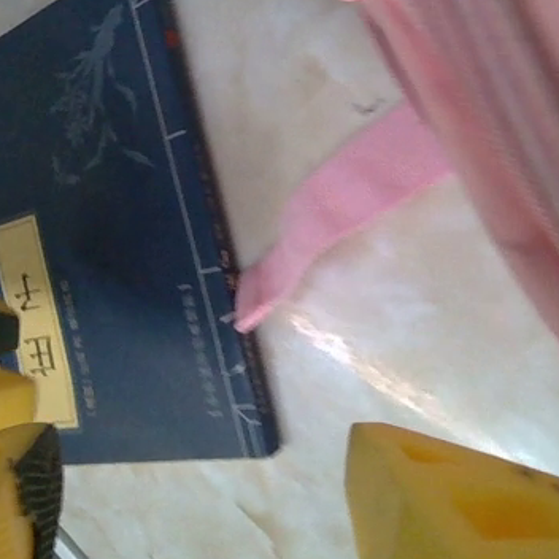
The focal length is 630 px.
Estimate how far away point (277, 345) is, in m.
0.219
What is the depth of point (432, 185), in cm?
18.3
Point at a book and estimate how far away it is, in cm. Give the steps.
Position in the image: (96, 243)
Endpoints: (40, 10), (157, 460)
Size in pixels = √((157 - 40)² + (460 - 10)²) = 465 px
Real size ≈ 18.5 cm
Distance from the camera = focal length · real size / size in pixels = 630 · 18.5 / 465 = 25.1 cm
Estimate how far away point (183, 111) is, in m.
0.219
